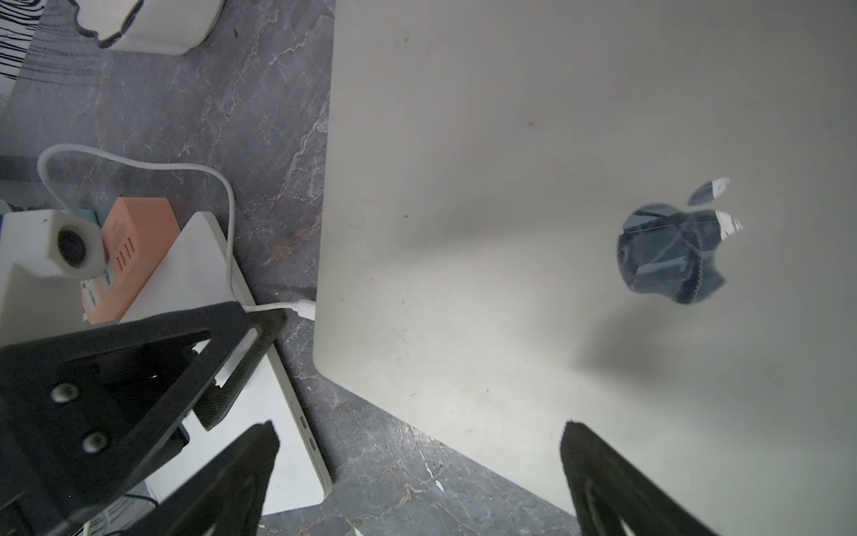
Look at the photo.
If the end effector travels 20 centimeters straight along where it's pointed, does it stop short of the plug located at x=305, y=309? nope
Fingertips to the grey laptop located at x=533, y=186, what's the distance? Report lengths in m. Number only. 0.09
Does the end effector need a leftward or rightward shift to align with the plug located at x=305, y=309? left
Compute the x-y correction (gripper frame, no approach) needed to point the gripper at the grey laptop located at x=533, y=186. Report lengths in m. right: 0.04 / up: 0.06
